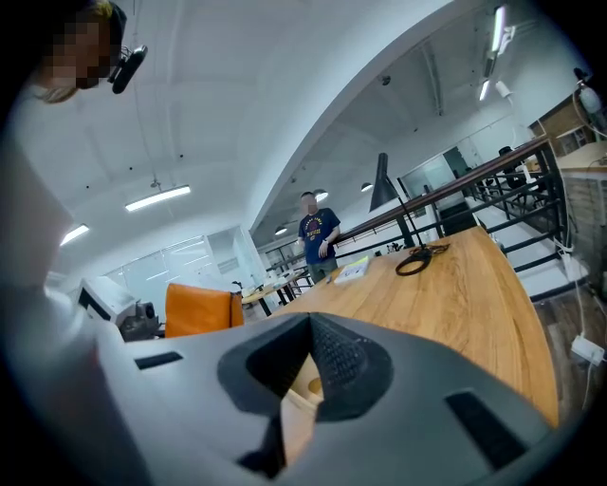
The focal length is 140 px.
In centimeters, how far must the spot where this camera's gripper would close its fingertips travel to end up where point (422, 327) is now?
31.3

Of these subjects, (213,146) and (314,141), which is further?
(213,146)

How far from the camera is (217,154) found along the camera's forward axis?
7.979 ft

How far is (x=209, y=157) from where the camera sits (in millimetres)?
2375

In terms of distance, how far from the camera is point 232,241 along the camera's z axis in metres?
4.03

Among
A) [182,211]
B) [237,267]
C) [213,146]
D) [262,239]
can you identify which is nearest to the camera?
[213,146]

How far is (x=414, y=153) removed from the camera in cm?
441.1

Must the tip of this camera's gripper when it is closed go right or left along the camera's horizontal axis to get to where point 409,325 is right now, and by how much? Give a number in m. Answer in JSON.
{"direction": "right", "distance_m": 0.241}

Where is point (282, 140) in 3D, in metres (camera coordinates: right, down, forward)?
(-0.345, -1.334, 1.631)

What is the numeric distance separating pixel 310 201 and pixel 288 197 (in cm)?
427.7

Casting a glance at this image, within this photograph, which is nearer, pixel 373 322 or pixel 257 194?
pixel 373 322

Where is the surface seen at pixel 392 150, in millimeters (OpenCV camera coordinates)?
(3507, -3837, 4912)

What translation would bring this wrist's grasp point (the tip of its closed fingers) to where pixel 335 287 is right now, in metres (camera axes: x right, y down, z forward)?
(0.156, 0.200, 0.665)

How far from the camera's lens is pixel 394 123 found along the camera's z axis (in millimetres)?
3588

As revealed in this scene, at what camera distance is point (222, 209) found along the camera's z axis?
10.729ft

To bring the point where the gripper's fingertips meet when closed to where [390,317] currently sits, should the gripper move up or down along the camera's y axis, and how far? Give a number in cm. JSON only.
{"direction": "down", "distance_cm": 15.0}

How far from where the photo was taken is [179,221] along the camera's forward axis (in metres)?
2.65

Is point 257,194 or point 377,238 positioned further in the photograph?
point 377,238

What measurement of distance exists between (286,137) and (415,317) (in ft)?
6.70

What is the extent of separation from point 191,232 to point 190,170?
1.36m

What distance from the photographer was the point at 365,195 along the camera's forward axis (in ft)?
19.84

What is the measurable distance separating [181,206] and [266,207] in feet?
7.10

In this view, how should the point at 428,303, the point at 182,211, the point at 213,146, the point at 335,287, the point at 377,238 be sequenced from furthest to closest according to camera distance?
the point at 377,238 → the point at 182,211 → the point at 213,146 → the point at 335,287 → the point at 428,303

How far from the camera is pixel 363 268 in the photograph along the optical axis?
0.78 m

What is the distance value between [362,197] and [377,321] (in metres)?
6.72

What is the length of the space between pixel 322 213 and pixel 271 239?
460.4 cm

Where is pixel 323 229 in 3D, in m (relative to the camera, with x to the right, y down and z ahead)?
(0.168, -0.137, 1.546)
